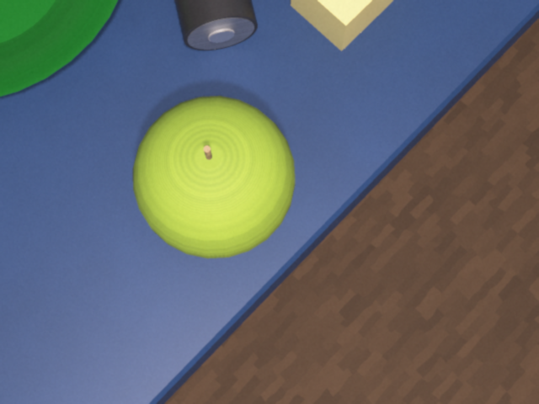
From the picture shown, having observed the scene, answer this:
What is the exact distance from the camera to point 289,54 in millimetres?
414

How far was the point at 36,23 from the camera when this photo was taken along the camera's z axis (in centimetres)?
41.4

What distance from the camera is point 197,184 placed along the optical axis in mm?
340

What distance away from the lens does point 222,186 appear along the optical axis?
340mm

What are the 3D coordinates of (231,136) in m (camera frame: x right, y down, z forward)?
(-0.014, -0.024, 0.344)

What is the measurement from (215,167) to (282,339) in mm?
960

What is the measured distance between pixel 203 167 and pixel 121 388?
0.346 feet

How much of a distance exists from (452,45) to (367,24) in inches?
1.56

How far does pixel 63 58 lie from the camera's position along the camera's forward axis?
1.287ft

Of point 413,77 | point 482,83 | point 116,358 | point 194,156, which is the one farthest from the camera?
point 482,83

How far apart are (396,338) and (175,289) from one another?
0.92 meters

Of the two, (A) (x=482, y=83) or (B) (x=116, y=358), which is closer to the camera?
(B) (x=116, y=358)

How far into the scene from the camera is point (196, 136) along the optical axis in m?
0.34

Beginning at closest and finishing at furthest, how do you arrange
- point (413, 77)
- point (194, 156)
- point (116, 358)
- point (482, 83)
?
point (194, 156) → point (116, 358) → point (413, 77) → point (482, 83)

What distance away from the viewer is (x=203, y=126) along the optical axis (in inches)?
13.60

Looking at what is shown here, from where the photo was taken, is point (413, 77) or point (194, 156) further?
point (413, 77)

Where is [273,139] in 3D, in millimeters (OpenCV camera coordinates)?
(1, -24, 353)

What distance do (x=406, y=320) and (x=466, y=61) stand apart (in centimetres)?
90.4

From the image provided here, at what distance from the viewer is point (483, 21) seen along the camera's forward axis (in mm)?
417

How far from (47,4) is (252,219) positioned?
15.1cm

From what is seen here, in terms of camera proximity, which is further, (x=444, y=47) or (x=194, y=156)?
(x=444, y=47)

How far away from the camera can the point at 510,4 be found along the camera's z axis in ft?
1.37

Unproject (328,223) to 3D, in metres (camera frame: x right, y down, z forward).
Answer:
(0.026, 0.009, 0.398)
